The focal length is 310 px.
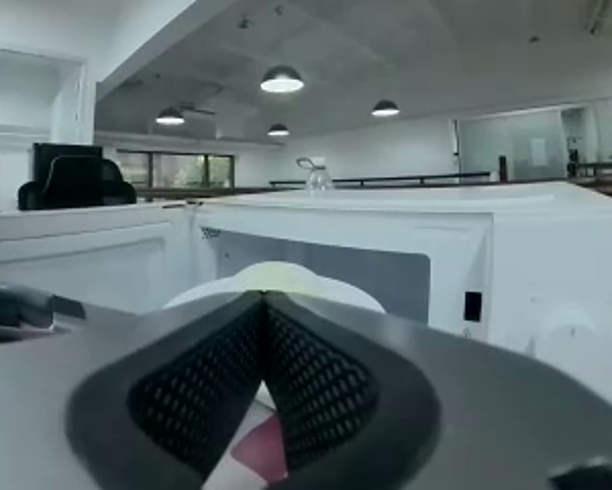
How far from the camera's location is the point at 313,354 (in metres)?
0.093

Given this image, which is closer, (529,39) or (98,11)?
(98,11)

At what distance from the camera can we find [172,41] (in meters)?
1.813

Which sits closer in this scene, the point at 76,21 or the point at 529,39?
the point at 76,21

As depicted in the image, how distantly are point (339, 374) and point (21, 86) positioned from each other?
4.507 metres

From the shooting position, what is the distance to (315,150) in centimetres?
553.7

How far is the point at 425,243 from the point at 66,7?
12.532 feet

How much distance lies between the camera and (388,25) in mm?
3301

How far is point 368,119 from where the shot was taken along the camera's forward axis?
16.327 ft

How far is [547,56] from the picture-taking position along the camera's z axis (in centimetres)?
339.2

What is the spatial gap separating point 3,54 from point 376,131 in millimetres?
5433

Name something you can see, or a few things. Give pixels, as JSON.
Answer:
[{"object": "plate", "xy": [341, 292]}]

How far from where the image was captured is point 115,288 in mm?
312

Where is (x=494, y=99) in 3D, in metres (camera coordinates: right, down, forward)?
(2.974, -2.030, 4.041)

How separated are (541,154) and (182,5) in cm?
533.8

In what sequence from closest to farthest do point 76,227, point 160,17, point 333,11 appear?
point 76,227 → point 160,17 → point 333,11

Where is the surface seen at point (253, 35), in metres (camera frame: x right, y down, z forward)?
(-0.648, -2.699, 3.353)

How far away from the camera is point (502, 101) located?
399.4cm
